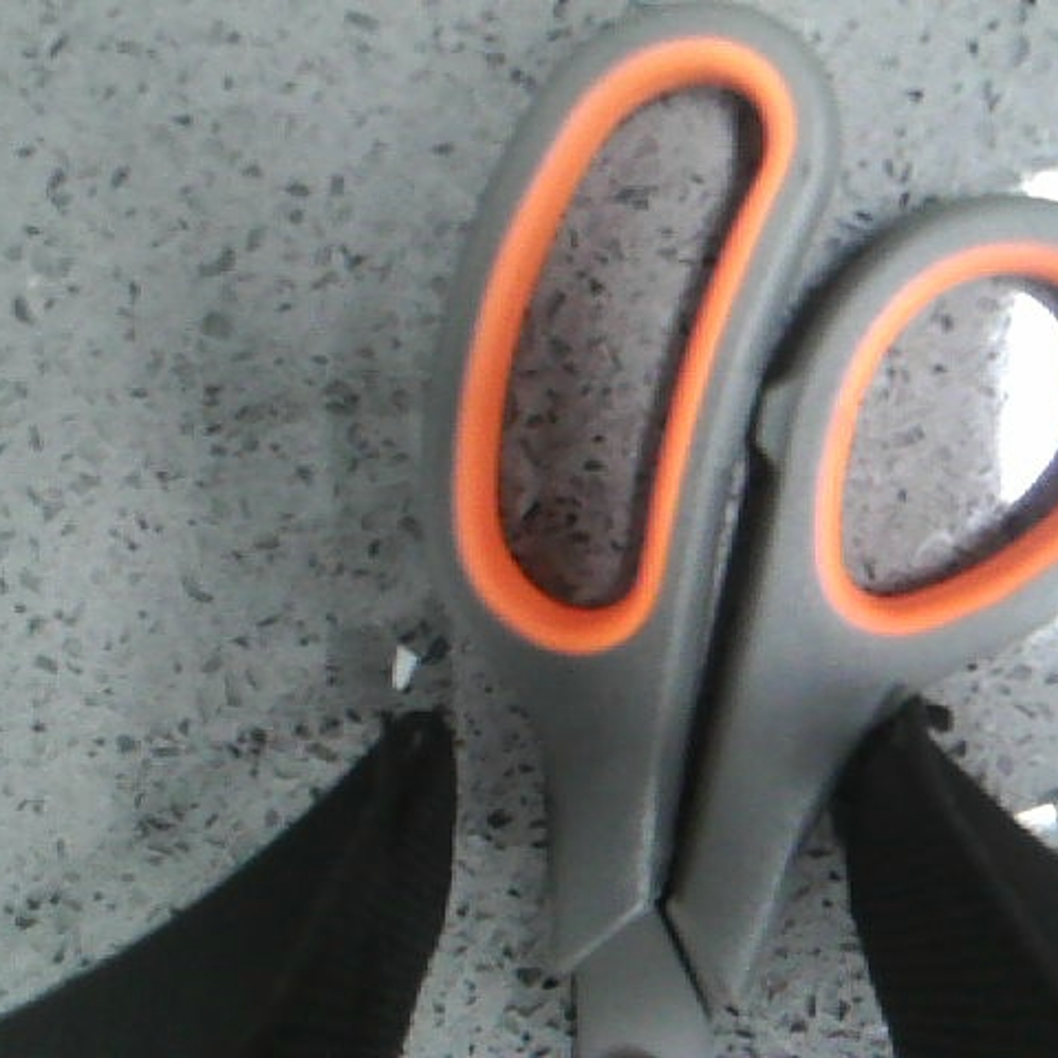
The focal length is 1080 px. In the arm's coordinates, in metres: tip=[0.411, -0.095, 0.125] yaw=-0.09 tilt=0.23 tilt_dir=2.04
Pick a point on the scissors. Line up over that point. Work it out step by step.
Scissors: at (761, 644)
Going straight down, the gripper lands at: (663, 776)
Error right in the image ≈ 0.010 m
Error up in the image ≈ 0.016 m
Image right, in the arm's axes = (cos(yaw), sin(yaw)) = (cos(-0.09), sin(-0.09)) = (0.996, -0.090)
Image up, in the arm's axes = (-sin(yaw), cos(yaw)) = (0.090, 0.996)
Move = error right · image right + error up · image up = 0.010 · (0.996, -0.090) + 0.016 · (0.090, 0.996) = (0.011, 0.015) m
Goal = tip + move = (0.411, -0.095) + (0.011, 0.015) = (0.422, -0.080) m
Length of the move = √(0.011² + 0.015²) = 0.019 m
Lined up before the move (within 0.02 m)? 0.019 < 0.02, so yes
